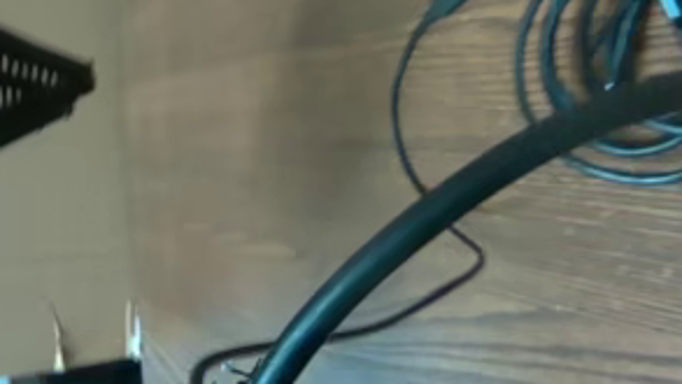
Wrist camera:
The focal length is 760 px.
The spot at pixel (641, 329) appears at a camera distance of 37 centimetres.
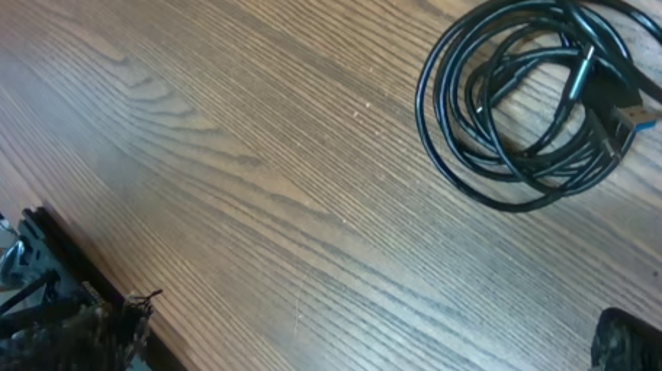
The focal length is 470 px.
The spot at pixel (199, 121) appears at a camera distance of 39 centimetres.
